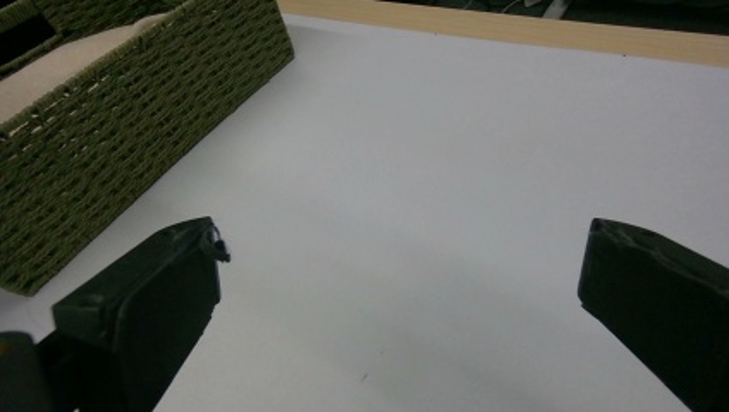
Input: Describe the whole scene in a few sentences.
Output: Two dark gripper fingers reach in from the left and right over a mostly empty white surface. A green woven basket with a pale lining or contents sits at the upper left. Along the top there is a light wood-coloured edge, with a dark area and some cables beyond it.
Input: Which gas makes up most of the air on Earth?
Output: Nitrogen
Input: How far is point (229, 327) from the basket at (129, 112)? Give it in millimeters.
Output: 217 mm.
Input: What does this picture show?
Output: It shows an open pair of dark gripper fingers above a white surface, with a green woven basket at the upper left.
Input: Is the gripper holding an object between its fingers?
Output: No, nothing is between them.
